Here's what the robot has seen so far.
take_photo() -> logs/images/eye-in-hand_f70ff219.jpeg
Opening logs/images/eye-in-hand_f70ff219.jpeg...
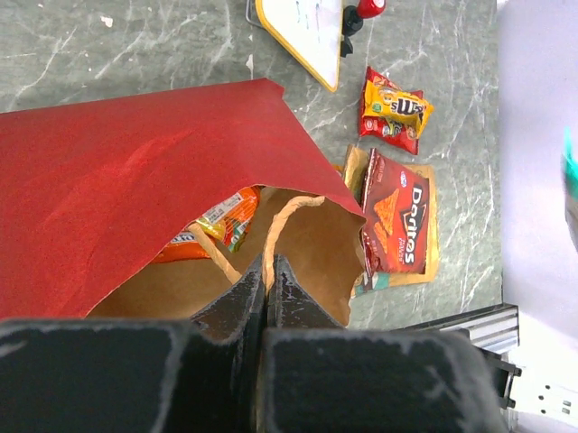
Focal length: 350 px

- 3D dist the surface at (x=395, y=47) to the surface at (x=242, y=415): 68.4 centimeters
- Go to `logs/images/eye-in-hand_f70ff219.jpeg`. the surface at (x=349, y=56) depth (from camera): 57.5 centimeters
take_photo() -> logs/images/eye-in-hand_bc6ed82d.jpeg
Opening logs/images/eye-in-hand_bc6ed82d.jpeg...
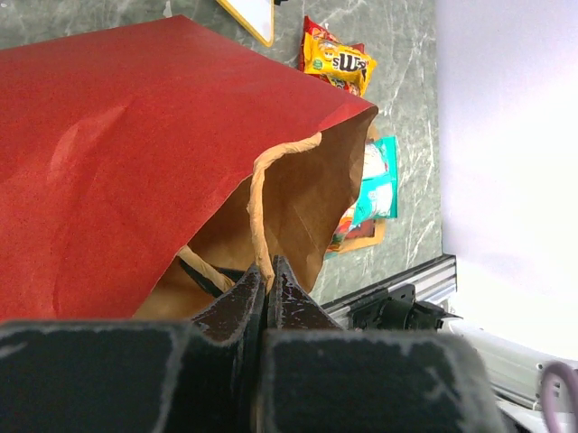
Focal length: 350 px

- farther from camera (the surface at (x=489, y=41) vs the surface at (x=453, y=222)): the surface at (x=453, y=222)
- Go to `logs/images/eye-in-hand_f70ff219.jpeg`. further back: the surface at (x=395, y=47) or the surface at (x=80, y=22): the surface at (x=395, y=47)
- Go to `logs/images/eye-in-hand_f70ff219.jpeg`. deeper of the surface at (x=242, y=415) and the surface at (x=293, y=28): the surface at (x=293, y=28)
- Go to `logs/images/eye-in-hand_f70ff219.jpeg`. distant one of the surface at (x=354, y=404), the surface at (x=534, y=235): the surface at (x=534, y=235)
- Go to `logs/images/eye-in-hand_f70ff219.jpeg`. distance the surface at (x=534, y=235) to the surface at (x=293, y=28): 69.6 centimeters
